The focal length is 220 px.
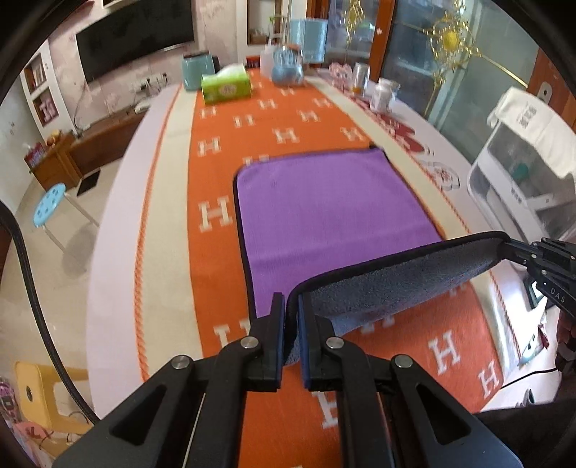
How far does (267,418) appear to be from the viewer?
167mm

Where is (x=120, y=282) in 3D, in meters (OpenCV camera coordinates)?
(-0.219, 0.051, 0.229)

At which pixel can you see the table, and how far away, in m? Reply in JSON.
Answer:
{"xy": [173, 119], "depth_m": 0.451}

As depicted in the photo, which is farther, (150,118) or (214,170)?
(150,118)

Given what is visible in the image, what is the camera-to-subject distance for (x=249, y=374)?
6.2 cm

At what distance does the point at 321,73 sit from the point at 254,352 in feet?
3.21

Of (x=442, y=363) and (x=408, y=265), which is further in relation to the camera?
(x=442, y=363)

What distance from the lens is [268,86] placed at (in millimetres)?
565

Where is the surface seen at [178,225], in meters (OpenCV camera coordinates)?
(-0.149, -0.025, 0.280)

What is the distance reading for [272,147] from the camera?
1.240 ft

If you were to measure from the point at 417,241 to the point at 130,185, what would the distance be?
486 millimetres

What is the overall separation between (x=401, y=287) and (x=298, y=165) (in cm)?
27.3

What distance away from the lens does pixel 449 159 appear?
0.43 meters

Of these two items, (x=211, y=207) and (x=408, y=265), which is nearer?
(x=408, y=265)

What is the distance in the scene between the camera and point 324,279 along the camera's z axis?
11.7 cm

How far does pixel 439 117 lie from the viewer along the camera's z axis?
62.0cm

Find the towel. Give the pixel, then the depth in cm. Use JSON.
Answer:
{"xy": [324, 202], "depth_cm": 30.6}

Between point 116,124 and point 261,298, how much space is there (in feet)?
6.69

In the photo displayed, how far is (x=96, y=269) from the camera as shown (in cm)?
23.5
